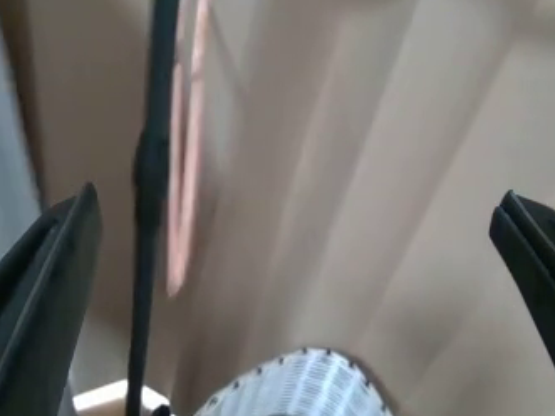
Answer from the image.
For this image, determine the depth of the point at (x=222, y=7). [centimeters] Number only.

49.3

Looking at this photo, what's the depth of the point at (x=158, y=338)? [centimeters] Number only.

89.8

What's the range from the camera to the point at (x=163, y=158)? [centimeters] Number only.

43.3

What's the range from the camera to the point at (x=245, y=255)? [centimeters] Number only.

70.6

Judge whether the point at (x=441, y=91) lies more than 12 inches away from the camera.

Yes.

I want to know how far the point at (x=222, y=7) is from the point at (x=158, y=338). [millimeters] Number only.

588

